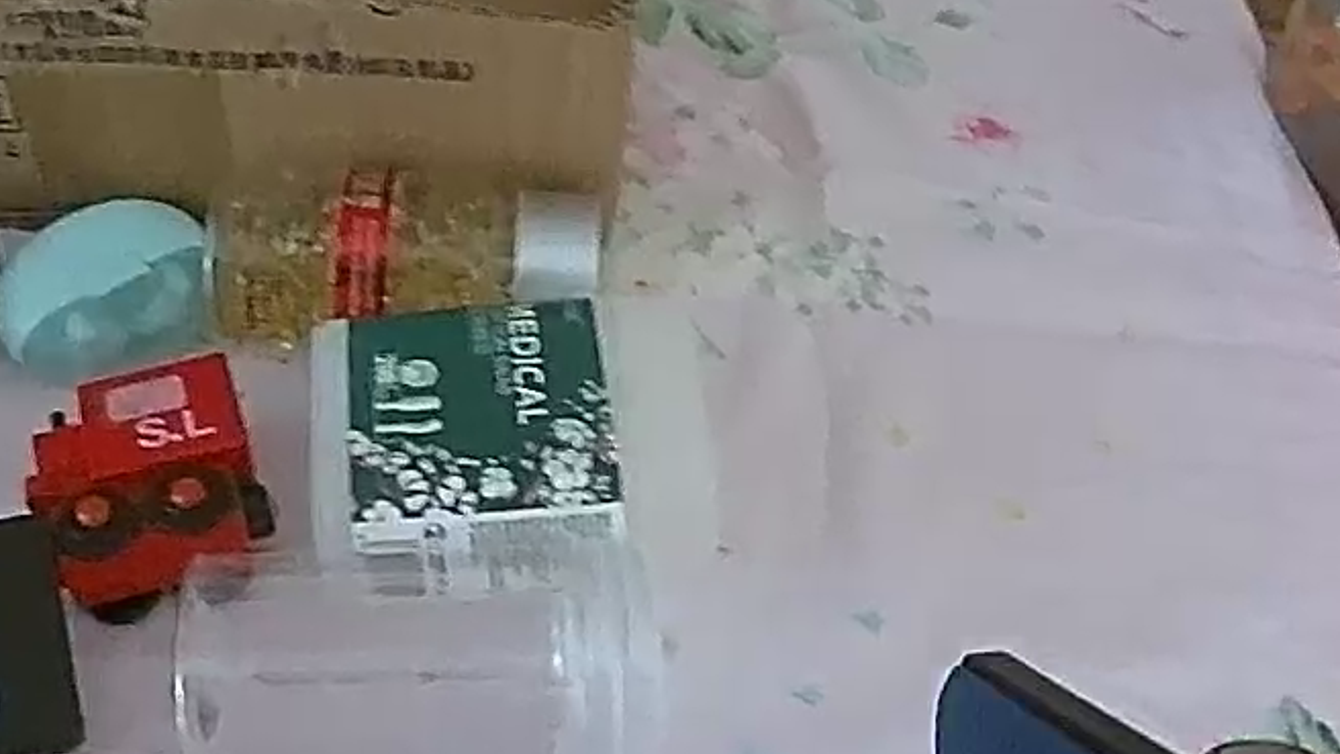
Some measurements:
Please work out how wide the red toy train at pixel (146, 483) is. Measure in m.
About 0.047 metres.
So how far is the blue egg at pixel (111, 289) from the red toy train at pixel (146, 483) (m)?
About 0.062 metres.
